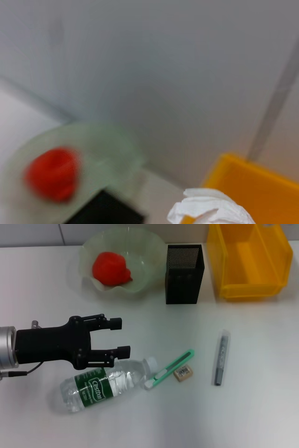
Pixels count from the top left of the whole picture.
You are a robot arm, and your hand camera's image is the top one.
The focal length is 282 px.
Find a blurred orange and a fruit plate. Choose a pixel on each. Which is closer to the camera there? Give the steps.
Blurred orange: at (52, 173), depth ≈ 43.6 cm
Fruit plate: at (116, 149), depth ≈ 53.1 cm
Comparison: 43.6 < 53.1
Answer: blurred orange
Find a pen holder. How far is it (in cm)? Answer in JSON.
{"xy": [105, 209], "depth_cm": 32.5}
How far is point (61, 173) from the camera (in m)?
0.442
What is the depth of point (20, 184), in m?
0.457
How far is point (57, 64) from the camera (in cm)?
55.6
